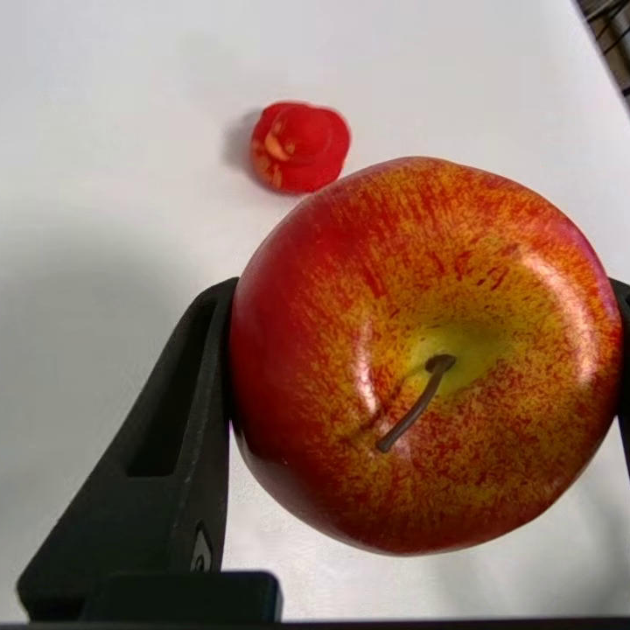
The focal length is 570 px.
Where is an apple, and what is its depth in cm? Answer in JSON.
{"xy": [424, 326], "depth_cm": 9.0}
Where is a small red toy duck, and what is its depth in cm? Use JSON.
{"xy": [299, 134], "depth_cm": 24.7}
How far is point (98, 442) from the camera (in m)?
0.21
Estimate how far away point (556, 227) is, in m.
0.10
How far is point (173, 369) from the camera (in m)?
0.09
